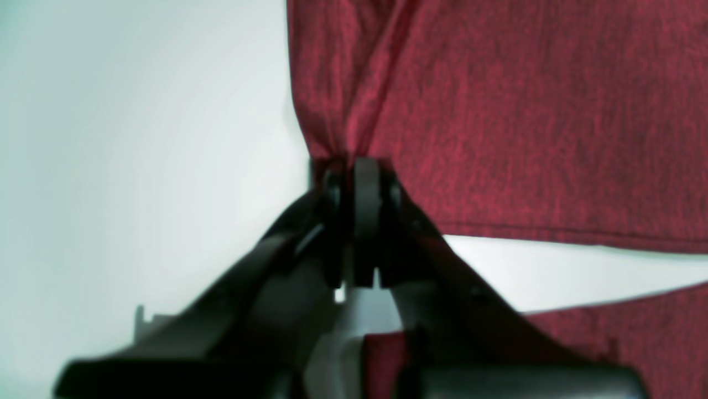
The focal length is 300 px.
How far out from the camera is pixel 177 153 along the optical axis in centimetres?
13.5

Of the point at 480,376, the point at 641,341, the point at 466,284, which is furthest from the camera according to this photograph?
the point at 641,341

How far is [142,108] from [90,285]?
0.08m

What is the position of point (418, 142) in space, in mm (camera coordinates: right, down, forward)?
(26, -27, 133)

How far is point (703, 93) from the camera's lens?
127 millimetres

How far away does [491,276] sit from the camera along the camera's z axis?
127 millimetres

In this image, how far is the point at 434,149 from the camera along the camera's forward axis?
0.13m

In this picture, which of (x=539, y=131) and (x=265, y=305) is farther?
(x=539, y=131)

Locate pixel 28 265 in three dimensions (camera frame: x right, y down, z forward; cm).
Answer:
(-15.1, 2.9, 13.3)

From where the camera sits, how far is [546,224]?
0.420 ft

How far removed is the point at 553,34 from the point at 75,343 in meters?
0.25

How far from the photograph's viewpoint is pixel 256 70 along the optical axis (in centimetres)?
13.7

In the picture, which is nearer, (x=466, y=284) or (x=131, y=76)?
(x=466, y=284)

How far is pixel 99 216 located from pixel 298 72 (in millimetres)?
110

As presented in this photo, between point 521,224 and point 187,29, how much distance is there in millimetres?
182

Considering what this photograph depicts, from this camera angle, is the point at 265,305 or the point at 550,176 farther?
the point at 550,176

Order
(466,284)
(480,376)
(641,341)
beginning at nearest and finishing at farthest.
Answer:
(480,376) → (466,284) → (641,341)

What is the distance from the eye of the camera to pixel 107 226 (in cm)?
13.3

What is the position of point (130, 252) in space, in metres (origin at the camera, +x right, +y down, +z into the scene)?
(-0.101, 0.022, 0.131)

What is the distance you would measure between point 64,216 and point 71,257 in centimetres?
2.0

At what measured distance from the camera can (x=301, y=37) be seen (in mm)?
134

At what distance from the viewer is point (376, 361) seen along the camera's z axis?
122 millimetres

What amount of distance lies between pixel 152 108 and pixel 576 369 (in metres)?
0.17
